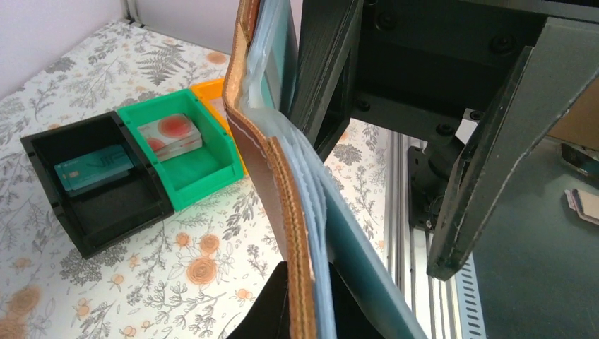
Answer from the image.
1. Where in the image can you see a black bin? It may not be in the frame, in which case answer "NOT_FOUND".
(113, 226)
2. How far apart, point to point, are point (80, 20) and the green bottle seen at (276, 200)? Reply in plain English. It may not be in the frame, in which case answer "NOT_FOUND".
NOT_FOUND
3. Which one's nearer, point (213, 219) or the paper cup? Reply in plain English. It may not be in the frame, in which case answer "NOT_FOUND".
NOT_FOUND
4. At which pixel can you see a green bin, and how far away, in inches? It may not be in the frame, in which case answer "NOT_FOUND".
(205, 187), 18.3 inches
